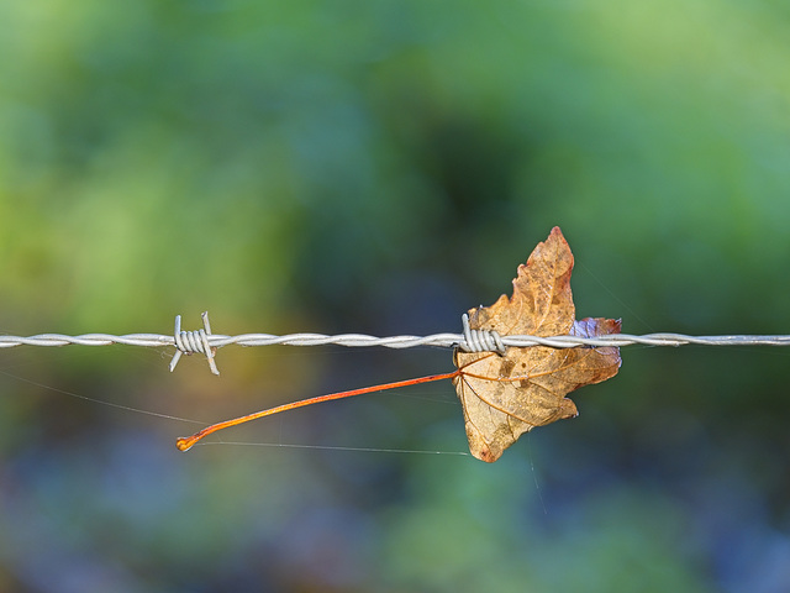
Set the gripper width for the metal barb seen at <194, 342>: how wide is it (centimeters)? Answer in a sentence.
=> The width of the metal barb seen at <194, 342> is 1.4 cm.
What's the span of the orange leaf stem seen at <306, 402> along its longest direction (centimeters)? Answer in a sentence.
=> In real life, the orange leaf stem seen at <306, 402> is about 8.4 cm long.
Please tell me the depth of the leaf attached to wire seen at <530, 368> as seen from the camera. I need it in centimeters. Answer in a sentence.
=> The camera sees the leaf attached to wire seen at <530, 368> at a depth of 26.7 cm.
